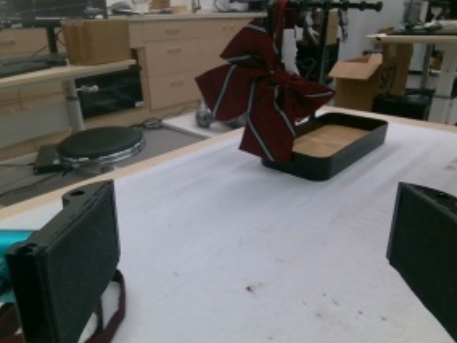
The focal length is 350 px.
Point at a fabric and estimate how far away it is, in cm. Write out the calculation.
Location: (250, 86)
Edge pixels: (233, 37), (298, 119)
Size in the image = √((298 − 233)² + (119 − 37)²) = 105 px
True size ≈ 11.7 cm
Depth = focal length × true size / size in the image = 350 × 11.7 / 105 = 39.0 cm
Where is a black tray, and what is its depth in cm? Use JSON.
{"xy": [312, 168], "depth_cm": 40.2}
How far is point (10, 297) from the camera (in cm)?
6.9
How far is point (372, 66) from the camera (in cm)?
215.0
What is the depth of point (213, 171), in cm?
44.2
